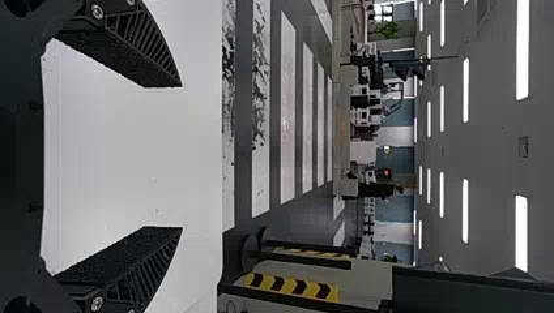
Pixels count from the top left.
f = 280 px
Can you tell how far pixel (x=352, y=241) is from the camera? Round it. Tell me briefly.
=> Roughly 10.6 meters from the viewpoint.
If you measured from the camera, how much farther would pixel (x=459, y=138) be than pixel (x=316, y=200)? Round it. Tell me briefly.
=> About 1.2 meters.
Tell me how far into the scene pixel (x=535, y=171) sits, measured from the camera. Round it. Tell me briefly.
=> 3.1 meters.
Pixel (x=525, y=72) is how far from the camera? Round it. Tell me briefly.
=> Pixel (x=525, y=72) sits about 3.3 meters away.
